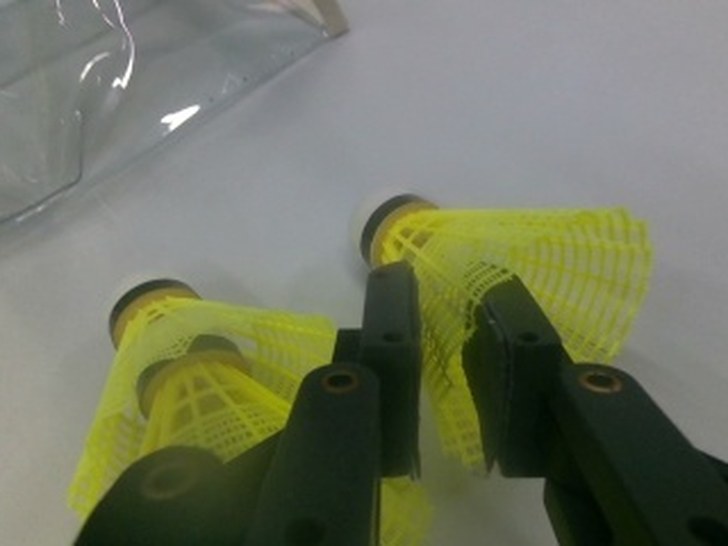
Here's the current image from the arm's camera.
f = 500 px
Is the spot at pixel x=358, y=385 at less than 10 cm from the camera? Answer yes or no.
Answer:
Yes
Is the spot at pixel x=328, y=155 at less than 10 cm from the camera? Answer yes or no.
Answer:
No
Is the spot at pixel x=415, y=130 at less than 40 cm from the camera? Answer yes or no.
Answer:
Yes
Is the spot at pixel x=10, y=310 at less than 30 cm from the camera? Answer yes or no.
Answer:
Yes
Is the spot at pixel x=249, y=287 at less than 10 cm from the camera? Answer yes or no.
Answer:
No
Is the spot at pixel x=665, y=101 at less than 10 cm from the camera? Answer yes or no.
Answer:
No
